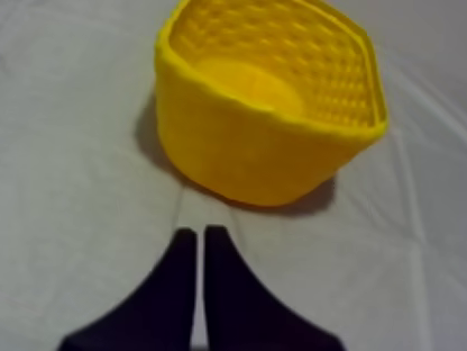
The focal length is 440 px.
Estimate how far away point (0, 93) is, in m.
0.350
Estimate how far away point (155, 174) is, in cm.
34.2
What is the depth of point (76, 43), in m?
0.429
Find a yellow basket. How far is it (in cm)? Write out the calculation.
Pixel: (269, 131)
Opposite edges: (157, 41), (366, 145)
Size in pixels = sqrt((366 - 157)^2 + (145 - 41)^2) = 233 px
True size ≈ 15.8 cm
Depth = focal length * true size / size in pixels = 440 * 15.8 / 233 = 29.8 cm
